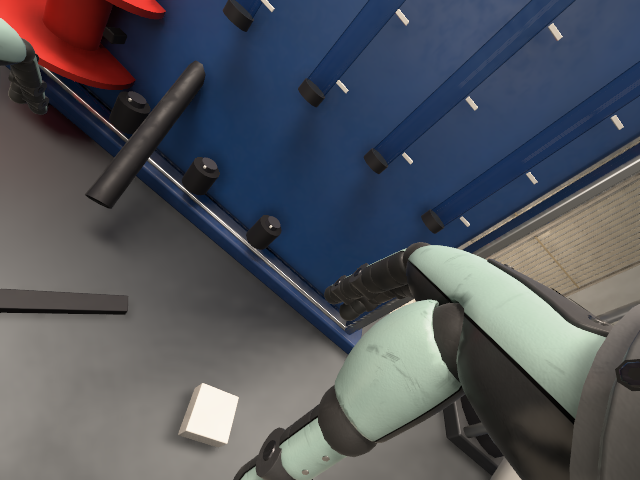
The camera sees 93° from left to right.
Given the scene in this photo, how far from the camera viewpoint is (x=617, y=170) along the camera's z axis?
1.959ft

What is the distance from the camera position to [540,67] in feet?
1.906

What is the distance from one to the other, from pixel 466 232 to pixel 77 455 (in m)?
0.875

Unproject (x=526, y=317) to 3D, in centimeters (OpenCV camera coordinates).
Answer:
(4.0, 1.5, 5.9)

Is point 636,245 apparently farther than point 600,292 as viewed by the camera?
No

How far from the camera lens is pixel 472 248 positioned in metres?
0.765

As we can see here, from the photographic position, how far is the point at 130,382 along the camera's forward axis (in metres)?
0.553

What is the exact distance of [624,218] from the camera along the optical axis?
3816 mm

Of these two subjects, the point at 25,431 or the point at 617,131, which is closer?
the point at 25,431

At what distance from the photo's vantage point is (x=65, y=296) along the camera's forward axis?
0.545 m

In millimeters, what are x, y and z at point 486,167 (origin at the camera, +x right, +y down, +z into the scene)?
(378, -165, 690)

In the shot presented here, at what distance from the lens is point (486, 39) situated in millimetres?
578

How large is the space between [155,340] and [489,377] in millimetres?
699

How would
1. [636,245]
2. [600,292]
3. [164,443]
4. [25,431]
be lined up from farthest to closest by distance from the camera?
[600,292], [636,245], [164,443], [25,431]

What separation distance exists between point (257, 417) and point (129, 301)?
373 millimetres

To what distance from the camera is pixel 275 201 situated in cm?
85.2

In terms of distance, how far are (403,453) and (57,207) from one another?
3.645ft

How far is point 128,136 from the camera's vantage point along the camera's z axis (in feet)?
2.659

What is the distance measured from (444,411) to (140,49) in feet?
4.969

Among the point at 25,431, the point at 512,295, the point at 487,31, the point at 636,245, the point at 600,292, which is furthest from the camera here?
the point at 600,292

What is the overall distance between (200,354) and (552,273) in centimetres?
522.5

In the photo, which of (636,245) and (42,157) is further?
(636,245)

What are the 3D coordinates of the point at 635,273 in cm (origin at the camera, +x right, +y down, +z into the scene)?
(441.6, 46.9, 425.4)
